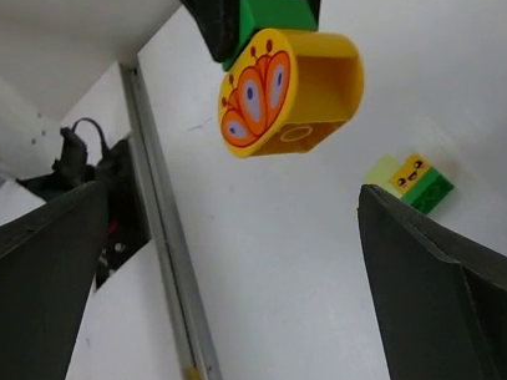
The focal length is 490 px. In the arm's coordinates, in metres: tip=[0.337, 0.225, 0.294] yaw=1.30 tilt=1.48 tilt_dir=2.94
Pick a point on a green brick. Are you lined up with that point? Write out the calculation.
Green brick: at (262, 9)
Going straight down, the gripper lands at: (496, 333)
Error right in the image ~ 0.007 m (as if seen from straight overhead; perspective puts the point's pixel left of the landing spot)
Error up in the image ~ 0.083 m
Image right, in the arm's axes = (cos(yaw), sin(yaw)) = (cos(1.30), sin(1.30)) = (0.267, 0.964)
Image up, in the arm's axes = (-sin(yaw), cos(yaw)) = (-0.964, 0.267)
Move = error right * image right + error up * image up = 0.007 * (0.267, 0.964) + 0.083 * (-0.964, 0.267) = (-0.078, 0.029) m
Goal = tip + move = (0.337, 0.225) + (-0.078, 0.029) = (0.259, 0.254) m
Length of the move = sqrt((-0.078)**2 + 0.029**2) = 0.083 m
Lined up (within 0.02 m)? 0.083 >= 0.02, so no
